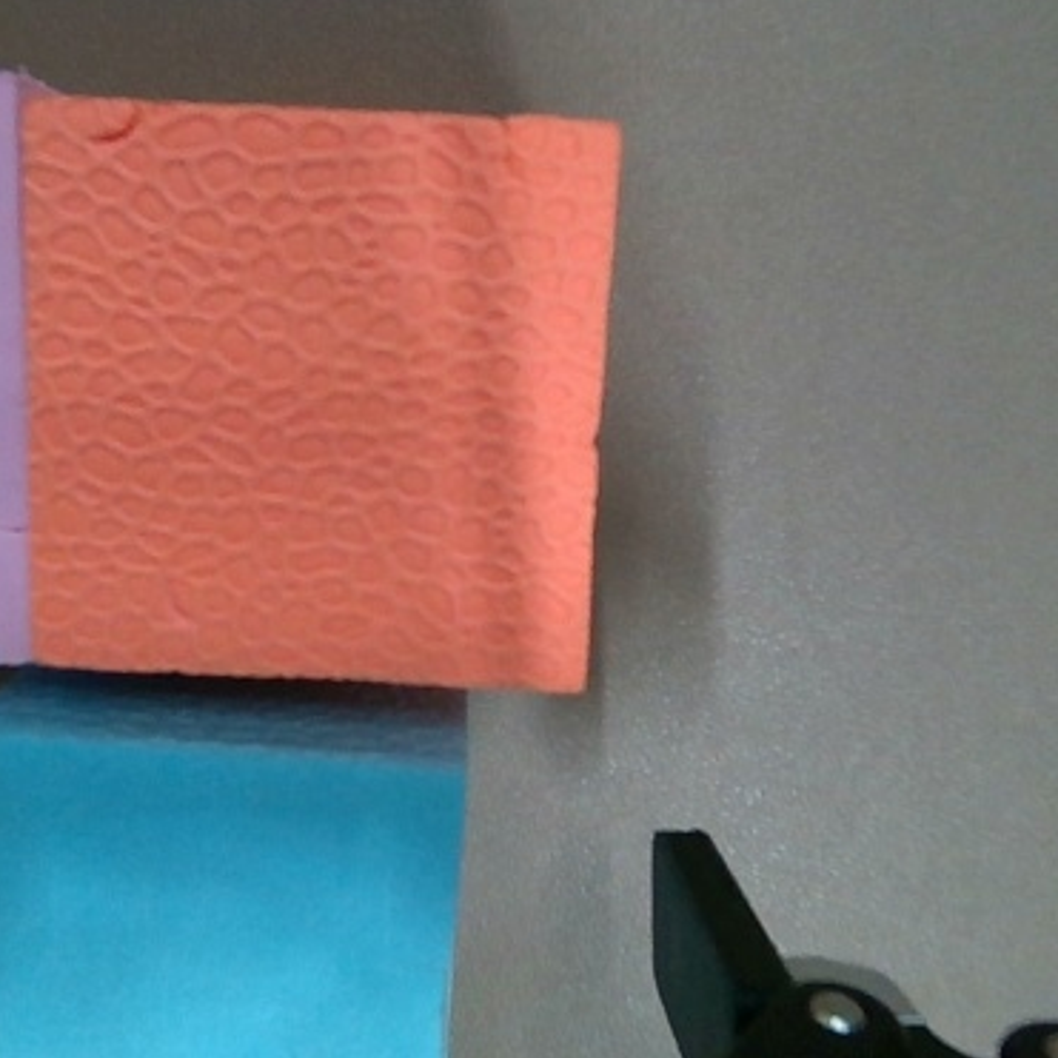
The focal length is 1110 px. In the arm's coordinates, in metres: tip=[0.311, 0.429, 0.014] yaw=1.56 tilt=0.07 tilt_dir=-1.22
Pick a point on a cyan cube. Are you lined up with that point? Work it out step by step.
Cyan cube: at (203, 868)
Going straight down, the gripper lands at: (330, 848)
Offset right in the image ≈ -0.008 m
Offset up in the image ≈ 0.020 m
Image right, in the arm's axes = (cos(yaw), sin(yaw)) = (cos(1.56), sin(1.56)) = (0.011, 1.000)
Image up, in the arm's axes = (-sin(yaw), cos(yaw)) = (-1.000, 0.011)
Move = offset right × image right + offset up × image up = -0.008 × (0.011, 1.000) + 0.020 × (-1.000, 0.011) = (-0.020, -0.008) m
New position = tip + move = (0.311, 0.429) + (-0.020, -0.008) = (0.291, 0.421) m
Distance to move = √((-0.020)² + (-0.008)²) = 0.022 m
Lined up (within 0.02 m)? 0.022 ≥ 0.02, so no
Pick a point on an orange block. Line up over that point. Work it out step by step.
Orange block: at (317, 326)
Going straight down, the gripper lands at: (330, 848)
Offset right in the image ≈ 0.006 m
Offset up in the image ≈ 0.078 m
Image right, in the arm's axes = (cos(yaw), sin(yaw)) = (cos(1.56), sin(1.56)) = (0.011, 1.000)
Image up, in the arm's axes = (-sin(yaw), cos(yaw)) = (-1.000, 0.011)
Move = offset right × image right + offset up × image up = 0.006 × (0.011, 1.000) + 0.078 × (-1.000, 0.011) = (-0.078, 0.007) m
New position = tip + move = (0.311, 0.429) + (-0.078, 0.007) = (0.233, 0.436) m
Distance to move = √((-0.078)² + 0.007²) = 0.078 m
Lined up before the move (within 0.02 m)? 0.078 ≥ 0.02, so no
